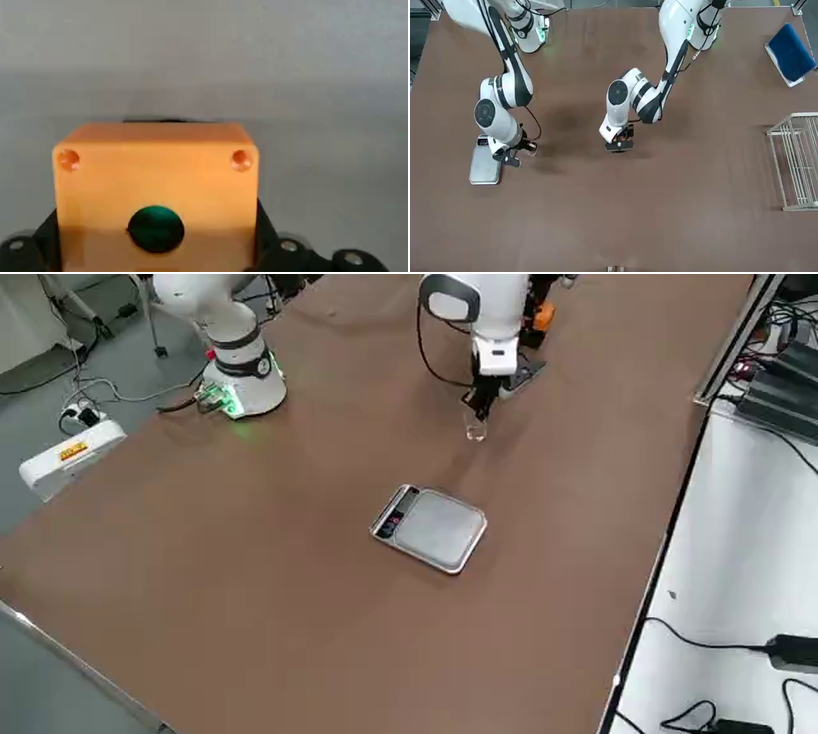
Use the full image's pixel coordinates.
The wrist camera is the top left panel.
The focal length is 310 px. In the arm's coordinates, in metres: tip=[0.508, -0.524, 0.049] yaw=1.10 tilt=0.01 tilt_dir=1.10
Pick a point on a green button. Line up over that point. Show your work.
Green button: at (155, 229)
Going straight down, the gripper lands at: (164, 204)
Offset right in the image: about -0.001 m
Offset up in the image: about 0.006 m (measured in the arm's xy plane; from this camera angle, the point appears below the landing spot)
Image right, in the arm's axes = (cos(yaw), sin(yaw)) = (cos(1.10), sin(1.10)) = (0.454, 0.891)
Image up, in the arm's axes = (-sin(yaw), cos(yaw)) = (-0.891, 0.454)
Move = offset right * image right + offset up * image up = -0.001 * (0.454, 0.891) + 0.006 * (-0.891, 0.454) = (-0.006, 0.002) m
New position = tip + move = (0.508, -0.524) + (-0.006, 0.002) = (0.502, -0.522) m
Length of the move = sqrt((-0.006)^2 + 0.002^2) = 0.006 m
Already lined up (within 0.02 m)? 0.006 < 0.02, so yes
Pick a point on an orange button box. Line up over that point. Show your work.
Orange button box: at (103, 188)
Going straight down, the gripper lands at: (164, 204)
Offset right in the image: about -0.021 m
Offset up in the image: about 0.023 m
Image right, in the arm's axes = (cos(yaw), sin(yaw)) = (cos(1.10), sin(1.10)) = (0.454, 0.891)
Image up, in the arm's axes = (-sin(yaw), cos(yaw)) = (-0.891, 0.454)
Move = offset right * image right + offset up * image up = -0.021 * (0.454, 0.891) + 0.023 * (-0.891, 0.454) = (-0.030, -0.008) m
New position = tip + move = (0.508, -0.524) + (-0.030, -0.008) = (0.478, -0.532) m
Length of the move = sqrt((-0.030)^2 + (-0.008)^2) = 0.031 m
Already lined up (within 0.02 m)? 0.031 >= 0.02, so no
